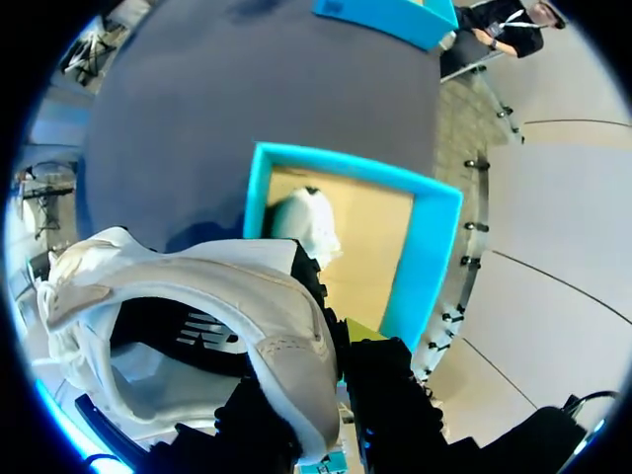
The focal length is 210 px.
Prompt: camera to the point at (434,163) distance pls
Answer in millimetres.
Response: 399mm.

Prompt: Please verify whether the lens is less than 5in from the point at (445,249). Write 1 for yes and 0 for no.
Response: 0

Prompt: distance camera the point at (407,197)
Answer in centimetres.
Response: 39.9cm.

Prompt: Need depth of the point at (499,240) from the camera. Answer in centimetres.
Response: 118.3cm.

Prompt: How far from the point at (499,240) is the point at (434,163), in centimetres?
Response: 130.9cm.

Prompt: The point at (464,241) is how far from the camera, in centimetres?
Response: 142.1cm.

